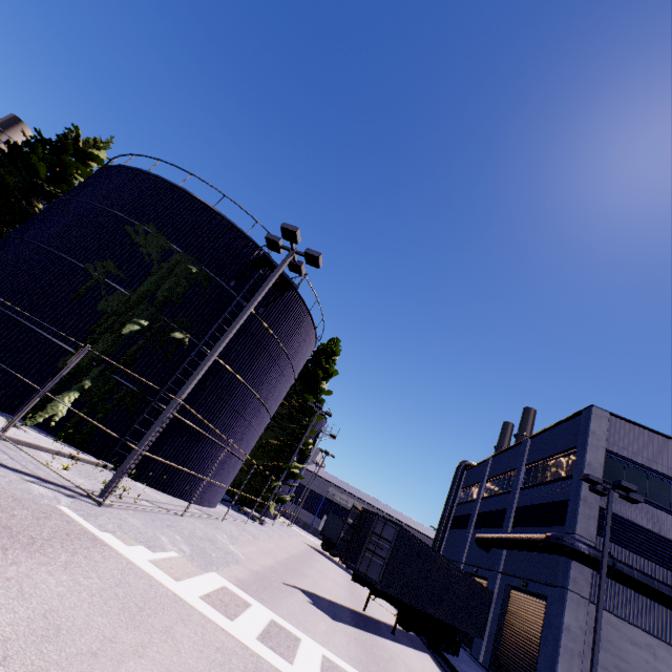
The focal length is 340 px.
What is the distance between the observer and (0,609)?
3.70 meters

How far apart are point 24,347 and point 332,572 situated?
2212cm

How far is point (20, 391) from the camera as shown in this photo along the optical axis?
1239cm

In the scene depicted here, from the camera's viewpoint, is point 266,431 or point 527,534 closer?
point 527,534

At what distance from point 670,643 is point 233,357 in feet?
77.4

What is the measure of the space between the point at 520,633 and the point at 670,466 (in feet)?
40.9

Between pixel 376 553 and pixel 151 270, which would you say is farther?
pixel 151 270

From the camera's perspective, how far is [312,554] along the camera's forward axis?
87.4ft

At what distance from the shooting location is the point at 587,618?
15.4 m

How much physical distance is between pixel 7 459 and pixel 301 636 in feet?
27.0

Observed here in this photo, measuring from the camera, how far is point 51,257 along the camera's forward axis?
14.7m

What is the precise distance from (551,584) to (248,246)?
23.2 metres

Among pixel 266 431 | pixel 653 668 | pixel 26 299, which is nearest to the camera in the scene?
pixel 26 299

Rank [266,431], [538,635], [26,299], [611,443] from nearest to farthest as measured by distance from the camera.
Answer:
[26,299] < [538,635] < [611,443] < [266,431]

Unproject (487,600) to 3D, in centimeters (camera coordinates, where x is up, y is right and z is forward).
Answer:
(-1503, 864, 1912)

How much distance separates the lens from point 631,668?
14.6 m

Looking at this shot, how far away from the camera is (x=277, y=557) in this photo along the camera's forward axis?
16.8 m

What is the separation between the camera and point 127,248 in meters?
15.4

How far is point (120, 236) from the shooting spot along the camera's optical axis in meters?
15.5

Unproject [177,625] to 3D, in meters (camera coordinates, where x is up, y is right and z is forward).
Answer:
(-4.70, -2.57, 5.46)

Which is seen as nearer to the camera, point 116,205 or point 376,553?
point 376,553

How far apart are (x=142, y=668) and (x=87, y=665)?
71cm

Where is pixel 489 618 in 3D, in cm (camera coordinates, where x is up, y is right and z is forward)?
(-1809, 984, 2148)
